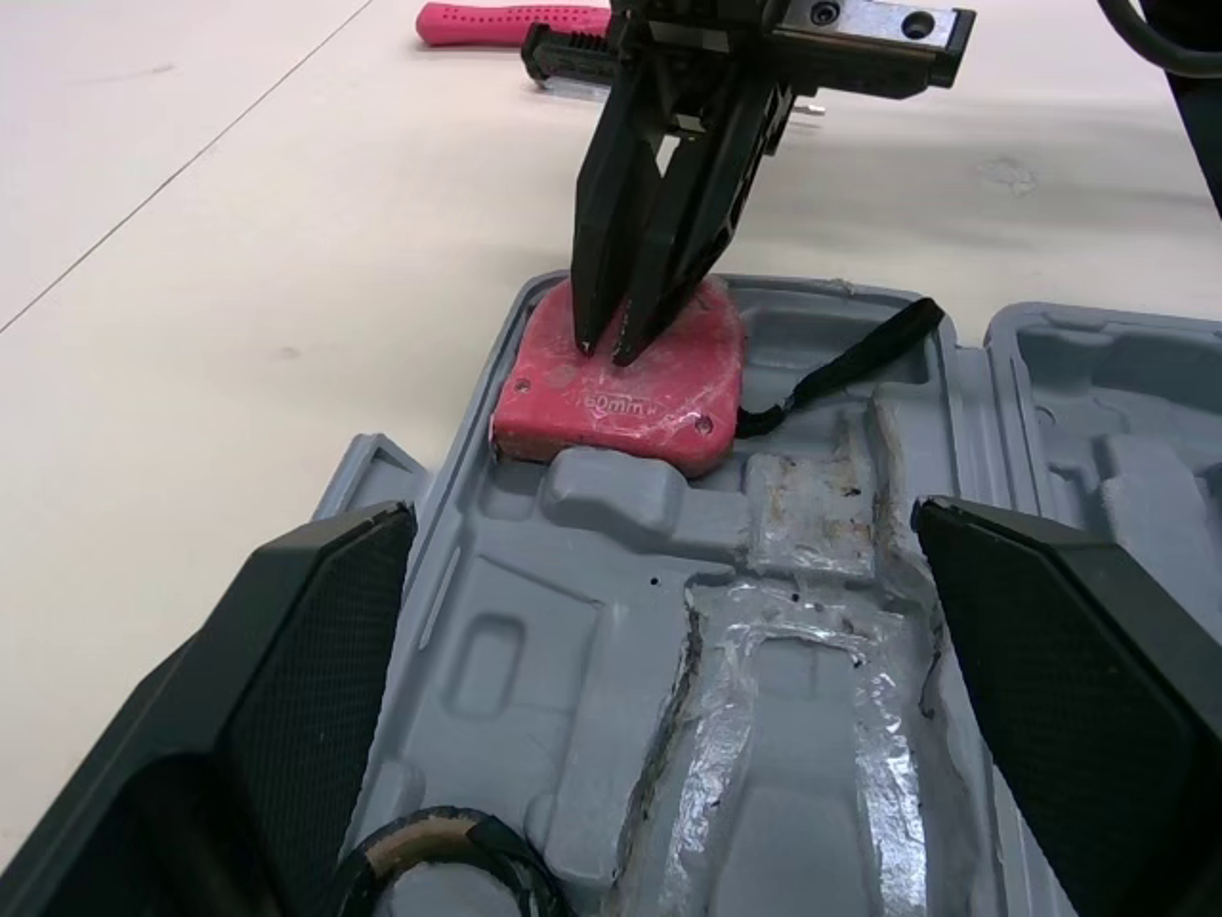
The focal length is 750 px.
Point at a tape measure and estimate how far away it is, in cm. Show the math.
Location: (621, 394)
Edge pixels: (516, 359), (742, 382)
Size in pixels = √((742 − 516)² + (382 − 359)²) = 227 px
True size ≈ 5.9 cm
Distance = focal length × true size ÷ size in pixels = 750 × 5.9 ÷ 227 = 19.5 cm
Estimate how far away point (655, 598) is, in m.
0.17
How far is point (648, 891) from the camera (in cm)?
13.0
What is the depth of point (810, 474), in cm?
18.5
